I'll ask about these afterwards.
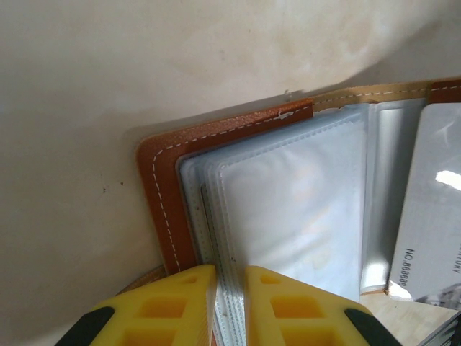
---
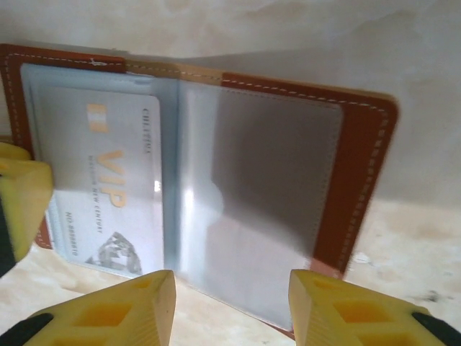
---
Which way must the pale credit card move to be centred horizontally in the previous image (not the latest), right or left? left
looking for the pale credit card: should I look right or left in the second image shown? left
